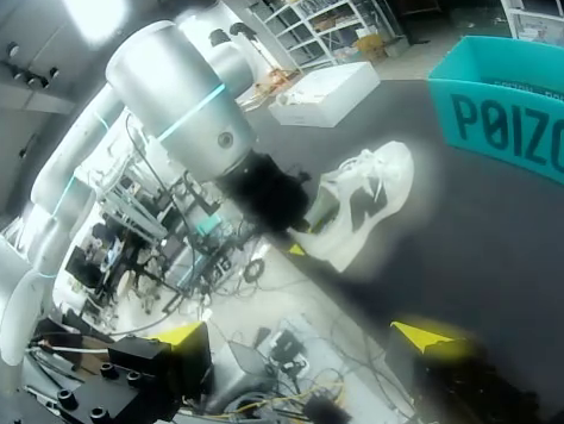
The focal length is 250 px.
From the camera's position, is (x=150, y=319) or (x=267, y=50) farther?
(x=267, y=50)

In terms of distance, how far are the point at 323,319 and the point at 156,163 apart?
14.079 feet

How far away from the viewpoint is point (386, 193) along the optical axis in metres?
0.396

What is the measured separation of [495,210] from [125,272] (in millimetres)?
3242

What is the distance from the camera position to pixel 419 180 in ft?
1.418

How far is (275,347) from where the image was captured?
1100 mm

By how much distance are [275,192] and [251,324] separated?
4.631 ft

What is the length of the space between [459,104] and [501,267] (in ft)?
0.931

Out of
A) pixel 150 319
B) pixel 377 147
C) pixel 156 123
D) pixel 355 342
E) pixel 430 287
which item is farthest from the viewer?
pixel 150 319

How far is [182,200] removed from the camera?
3.750 m

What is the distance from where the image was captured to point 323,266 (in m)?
0.457

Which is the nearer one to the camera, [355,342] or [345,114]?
[345,114]

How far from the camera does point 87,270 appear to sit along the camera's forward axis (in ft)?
11.348

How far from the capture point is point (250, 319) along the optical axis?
152.1 cm

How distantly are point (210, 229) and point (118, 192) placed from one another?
0.979 m

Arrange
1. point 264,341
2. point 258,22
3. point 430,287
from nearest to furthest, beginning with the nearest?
1. point 430,287
2. point 264,341
3. point 258,22

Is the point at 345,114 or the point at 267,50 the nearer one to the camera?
the point at 345,114

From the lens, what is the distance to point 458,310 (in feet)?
0.838

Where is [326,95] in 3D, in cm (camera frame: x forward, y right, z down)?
(72.3, 13.3, -36.7)

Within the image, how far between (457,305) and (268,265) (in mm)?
1553

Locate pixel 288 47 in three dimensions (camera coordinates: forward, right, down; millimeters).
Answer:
(4674, 67, -3640)

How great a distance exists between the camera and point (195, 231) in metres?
2.550

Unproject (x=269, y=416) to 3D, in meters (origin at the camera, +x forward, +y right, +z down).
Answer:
(0.830, -0.075, 0.882)
